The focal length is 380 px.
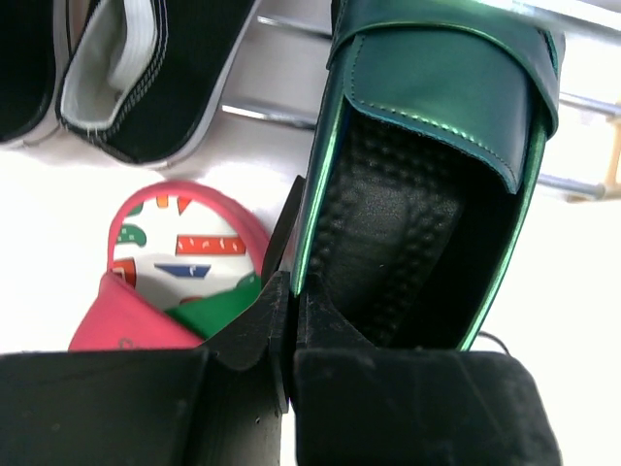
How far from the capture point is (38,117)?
19.5cm

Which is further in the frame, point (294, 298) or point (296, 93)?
point (296, 93)

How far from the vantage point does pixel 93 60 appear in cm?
16.0

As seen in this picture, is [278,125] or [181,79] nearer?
[181,79]

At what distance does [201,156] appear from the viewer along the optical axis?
25.5 cm

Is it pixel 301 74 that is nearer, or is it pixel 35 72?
pixel 35 72

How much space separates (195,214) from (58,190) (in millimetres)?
100

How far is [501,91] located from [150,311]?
0.561ft

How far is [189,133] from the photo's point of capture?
0.197 meters

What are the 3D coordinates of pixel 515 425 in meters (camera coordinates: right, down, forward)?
(0.016, 0.015, 0.029)

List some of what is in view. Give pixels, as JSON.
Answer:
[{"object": "loafer", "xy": [437, 145]}]

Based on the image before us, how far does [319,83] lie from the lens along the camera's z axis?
0.260 meters

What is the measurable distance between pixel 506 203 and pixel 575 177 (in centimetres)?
21.0

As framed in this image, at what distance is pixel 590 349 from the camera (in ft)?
0.990

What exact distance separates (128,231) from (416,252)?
0.163 m

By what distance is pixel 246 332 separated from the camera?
3.40 inches

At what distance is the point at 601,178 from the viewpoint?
28.5 cm

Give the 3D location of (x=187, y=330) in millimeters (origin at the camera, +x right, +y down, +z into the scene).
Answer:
(-64, 47, 192)
